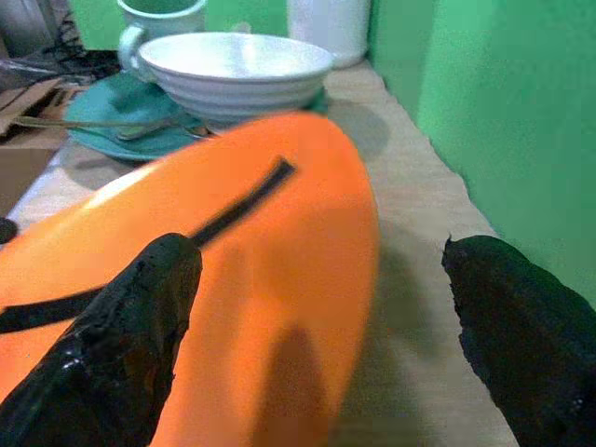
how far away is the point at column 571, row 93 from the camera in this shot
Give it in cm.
Around 16.7 centimeters.

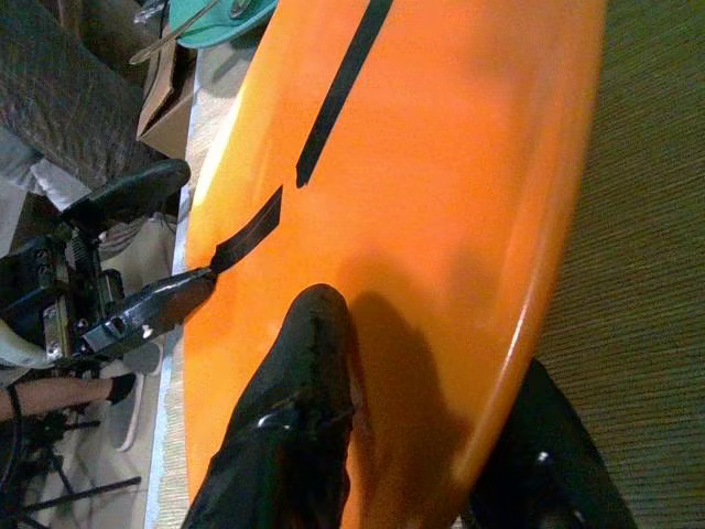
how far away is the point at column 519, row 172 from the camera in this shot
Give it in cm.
Around 6.6 centimeters.

